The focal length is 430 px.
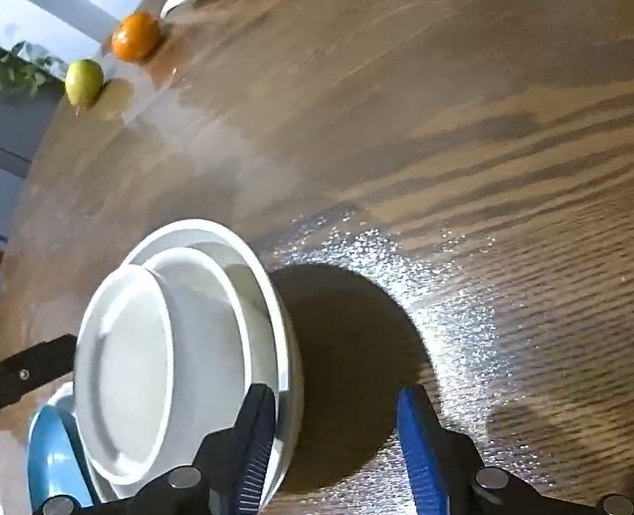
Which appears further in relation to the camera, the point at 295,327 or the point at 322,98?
the point at 322,98

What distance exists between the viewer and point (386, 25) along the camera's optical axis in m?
0.231

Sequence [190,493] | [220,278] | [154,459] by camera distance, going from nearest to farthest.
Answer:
[190,493] < [154,459] < [220,278]

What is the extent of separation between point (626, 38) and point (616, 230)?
0.326 feet

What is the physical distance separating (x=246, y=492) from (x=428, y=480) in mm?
39

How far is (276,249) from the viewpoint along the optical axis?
22.3 cm

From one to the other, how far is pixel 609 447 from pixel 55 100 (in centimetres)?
172.3

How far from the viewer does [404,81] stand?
0.689 feet

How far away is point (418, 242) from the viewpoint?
0.178 m

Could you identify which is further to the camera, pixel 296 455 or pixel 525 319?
pixel 296 455

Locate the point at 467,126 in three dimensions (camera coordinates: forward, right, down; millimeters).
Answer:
(180, 67, -60)

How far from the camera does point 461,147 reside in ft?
0.587

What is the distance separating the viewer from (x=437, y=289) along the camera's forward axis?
0.167m

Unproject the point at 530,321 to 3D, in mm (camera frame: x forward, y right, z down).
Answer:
(141, 77, 22)

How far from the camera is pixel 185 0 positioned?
0.397m

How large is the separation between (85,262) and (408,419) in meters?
0.356

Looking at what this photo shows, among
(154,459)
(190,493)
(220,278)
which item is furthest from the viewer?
(220,278)

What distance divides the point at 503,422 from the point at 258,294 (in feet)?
0.324

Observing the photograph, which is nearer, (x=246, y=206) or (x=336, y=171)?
(x=336, y=171)

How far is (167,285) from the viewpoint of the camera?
0.149m

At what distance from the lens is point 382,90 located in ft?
0.708

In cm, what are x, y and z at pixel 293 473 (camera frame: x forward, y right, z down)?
(17.7, -1.1, 9.6)

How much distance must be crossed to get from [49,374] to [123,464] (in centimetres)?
7.2
